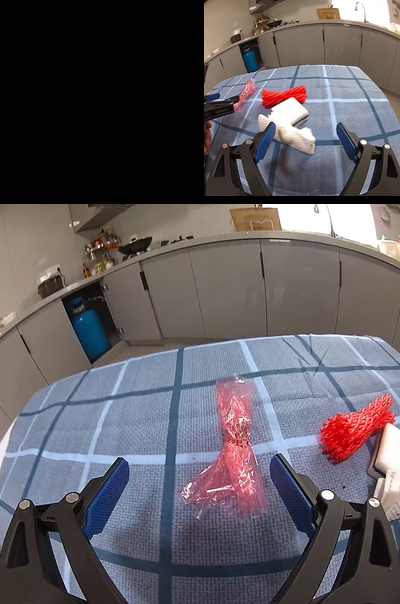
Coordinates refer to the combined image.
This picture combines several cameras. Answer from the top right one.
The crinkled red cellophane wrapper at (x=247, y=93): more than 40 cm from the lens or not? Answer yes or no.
no
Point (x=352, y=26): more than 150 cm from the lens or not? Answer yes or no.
no
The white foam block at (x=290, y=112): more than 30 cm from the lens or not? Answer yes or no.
no
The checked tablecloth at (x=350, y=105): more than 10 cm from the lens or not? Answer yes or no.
yes
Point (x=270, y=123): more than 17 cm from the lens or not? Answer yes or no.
no
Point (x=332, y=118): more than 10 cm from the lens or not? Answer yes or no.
yes
